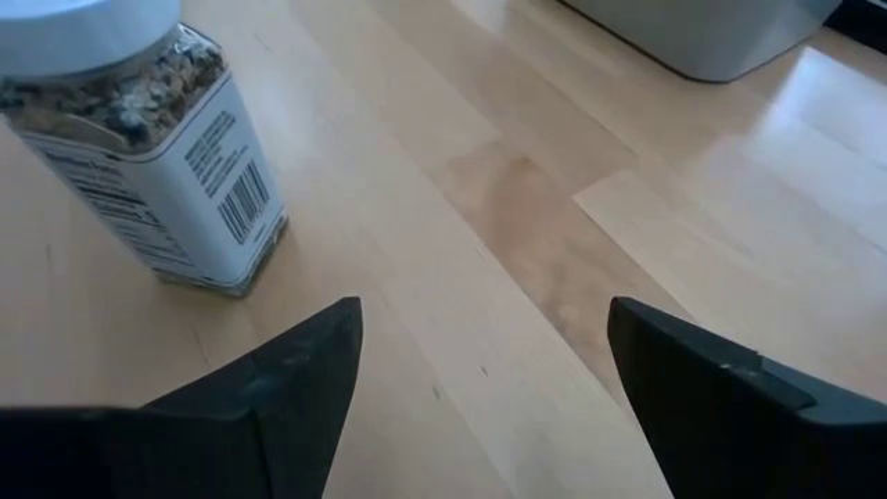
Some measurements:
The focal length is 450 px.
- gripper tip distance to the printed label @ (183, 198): 4in
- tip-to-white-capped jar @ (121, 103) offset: left: 3in, up: 2in, forward: 1in
